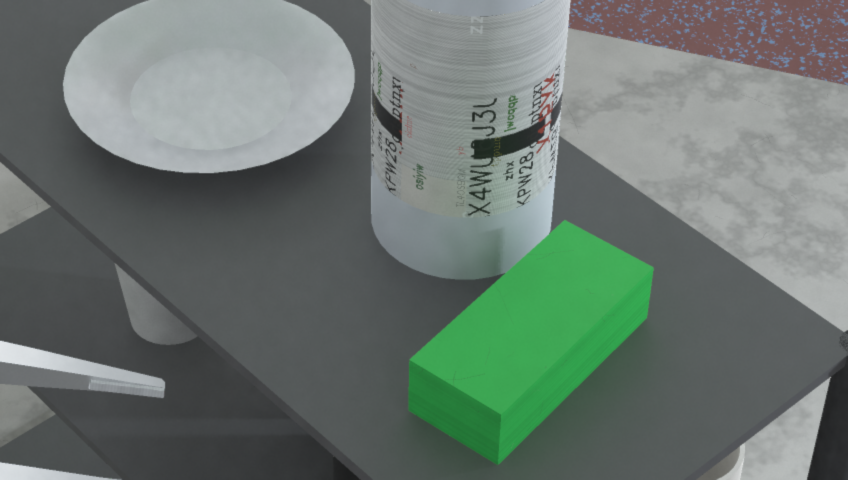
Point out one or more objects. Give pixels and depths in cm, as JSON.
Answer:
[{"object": "block", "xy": [529, 341], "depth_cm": 88.1}]

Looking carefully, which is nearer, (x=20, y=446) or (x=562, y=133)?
(x=20, y=446)

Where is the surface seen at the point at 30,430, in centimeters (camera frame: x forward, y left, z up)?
(134.9, 26.2, -12.7)

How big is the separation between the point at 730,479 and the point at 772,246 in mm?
329

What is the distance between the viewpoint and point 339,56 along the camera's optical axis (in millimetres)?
1049

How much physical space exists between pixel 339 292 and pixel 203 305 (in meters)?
0.064

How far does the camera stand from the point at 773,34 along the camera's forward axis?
8.772 feet

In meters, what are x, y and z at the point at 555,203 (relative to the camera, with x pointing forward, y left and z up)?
(0.995, -0.065, 0.018)

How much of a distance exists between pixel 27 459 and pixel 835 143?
67.6 cm

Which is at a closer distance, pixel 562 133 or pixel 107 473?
pixel 107 473

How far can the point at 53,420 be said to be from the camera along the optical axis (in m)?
1.356

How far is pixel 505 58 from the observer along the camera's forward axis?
2.842ft

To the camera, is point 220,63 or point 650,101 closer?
point 220,63

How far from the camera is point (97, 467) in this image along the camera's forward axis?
52.24 inches

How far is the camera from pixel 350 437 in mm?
882

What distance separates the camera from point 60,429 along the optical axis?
1350mm

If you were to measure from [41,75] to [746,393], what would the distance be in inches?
16.06

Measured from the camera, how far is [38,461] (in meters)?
1.330
